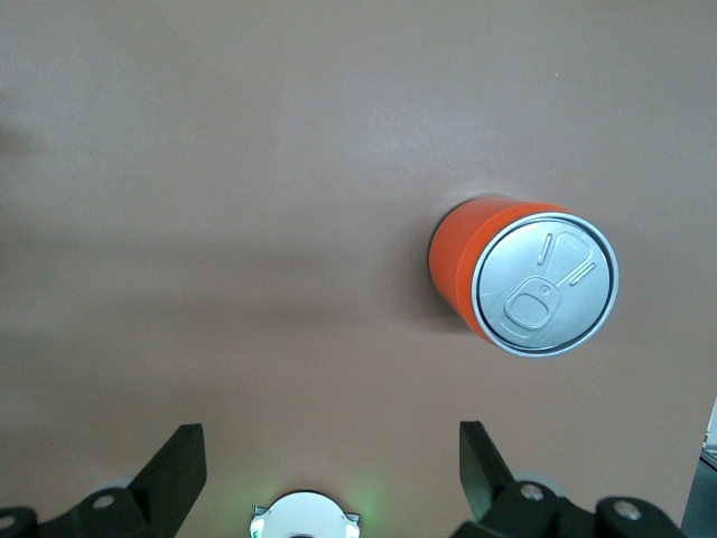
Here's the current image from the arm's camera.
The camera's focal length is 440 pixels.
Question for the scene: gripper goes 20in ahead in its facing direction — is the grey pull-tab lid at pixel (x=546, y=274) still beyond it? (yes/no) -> no
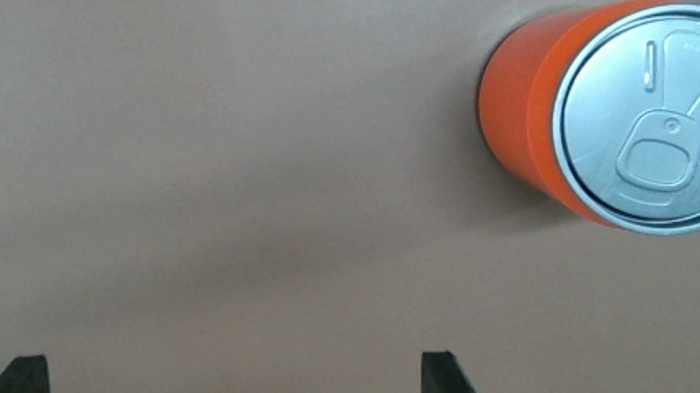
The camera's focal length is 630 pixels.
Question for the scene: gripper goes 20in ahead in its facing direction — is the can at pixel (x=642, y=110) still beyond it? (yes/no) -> no
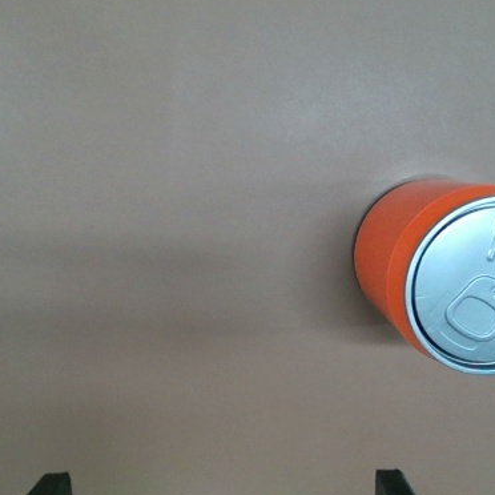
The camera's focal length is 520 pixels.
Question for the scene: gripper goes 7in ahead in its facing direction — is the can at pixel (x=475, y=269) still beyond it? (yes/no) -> yes
